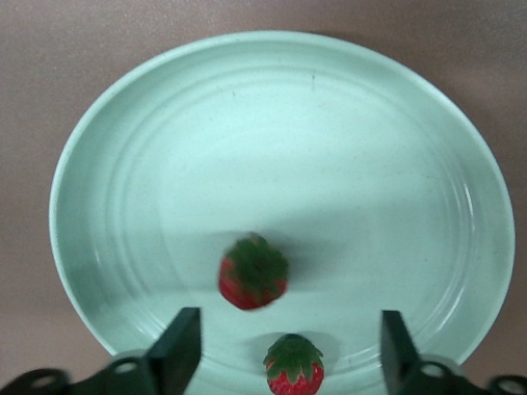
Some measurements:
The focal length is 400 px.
Seen from the wrist camera, the round pale mint-green plate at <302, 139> is offset from the fingertips by 0.005m right.
In its own frame, the gripper should go toward the red strawberry at <295, 368> by 0.000m right and 0.031m down.
The approach-axis offset between the TCP and the red strawberry at <295, 368> is 0.034m.
In this camera frame, the fingers aim at the round pale mint-green plate once they move up.
The along-axis distance from the fingertips to the round pale mint-green plate works out to 0.018m.
